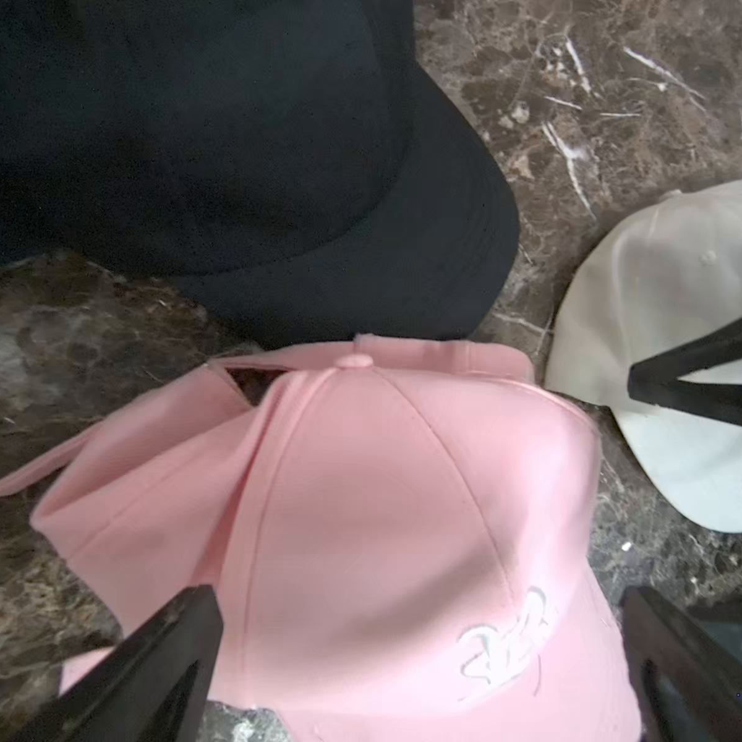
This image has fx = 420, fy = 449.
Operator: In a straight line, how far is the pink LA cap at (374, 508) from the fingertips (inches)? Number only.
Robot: 1
